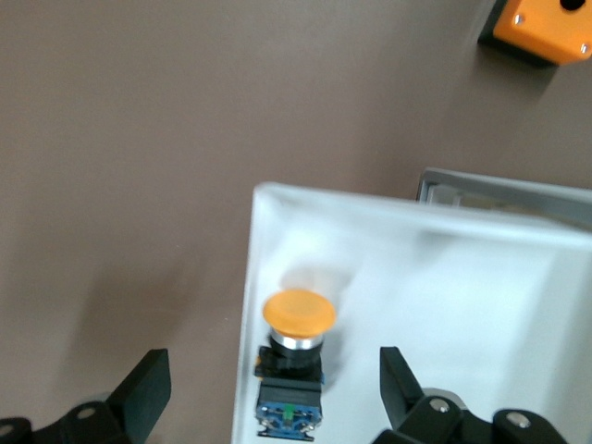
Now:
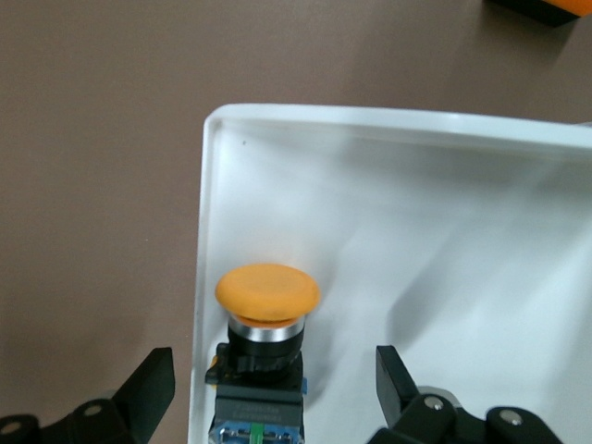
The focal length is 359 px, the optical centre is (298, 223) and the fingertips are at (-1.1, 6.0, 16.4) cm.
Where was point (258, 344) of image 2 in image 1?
[292, 350]
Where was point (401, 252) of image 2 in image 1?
[396, 282]
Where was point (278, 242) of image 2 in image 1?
[305, 274]
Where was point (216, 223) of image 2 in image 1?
[262, 260]
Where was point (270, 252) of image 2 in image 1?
[298, 280]
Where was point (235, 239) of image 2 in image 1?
[275, 270]
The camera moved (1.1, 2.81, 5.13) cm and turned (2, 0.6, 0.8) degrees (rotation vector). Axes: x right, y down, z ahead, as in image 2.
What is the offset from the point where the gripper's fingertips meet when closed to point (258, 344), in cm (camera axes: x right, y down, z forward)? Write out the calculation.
Same point in image 1: (292, 350)
Lens distortion: small
Corrected for the turn = (292, 350) rotated by (-2, -0.6, -0.8) degrees = (290, 364)
Disparity in x = 290 − 258 = 32 px
Pixels from centre = 290 − 298 = -8 px
Depth = (focal length × move right − pixels from centre × move ahead) ÷ disparity = (359 × 1.1 − (-8) × 5.13) ÷ 32 = (394.9 − (-41.04)) ÷ 32 = 435.94 ÷ 32 = 13.6 cm
Right of the camera = (x − centre x) × depth ÷ focal length = (258 − 298) × 13.6 ÷ 359 = -1.5 cm
Down from the camera = (y − centre y) × depth ÷ focal length = (344 − 223) × 13.6 ÷ 359 = 4.6 cm
Offset = (right, down, depth) − fingertips = (-1.5, 4.6, 13.6) − (-1.1, 6.0, 16.4) = (-0.4, -1.4, -2.8) cm
Between the fingers? maybe
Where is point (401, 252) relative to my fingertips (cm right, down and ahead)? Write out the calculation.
Same point in image 1: (396, 282)
Lens distortion: small
Corrected for the turn = (396, 282) rotated by (-2, -0.6, -0.8) degrees = (393, 293)
Disparity in y = 293 − 252 = 41 px
Pixels from centre = 293 − 223 = 70 px
Depth = (focal length × move down − pixels from centre × move ahead) ÷ disparity = (359 × 2.81 − 70 × 5.13) ÷ 41 = (1008.79 − 359.1) ÷ 41 = 649.69 ÷ 41 = 15.8 cm
Right of the camera = (x − centre x) × depth ÷ focal length = (401 − 298) × 15.8 ÷ 359 = 4.5 cm
Down from the camera = (y − centre y) × depth ÷ focal length = (252 − 223) × 15.8 ÷ 359 = 1.3 cm
Offset = (right, down, depth) − fingertips = (4.5, 1.3, 15.8) − (-1.1, 6.0, 16.4) = (5.6, -4.7, -0.6) cm
Between the fingers? no
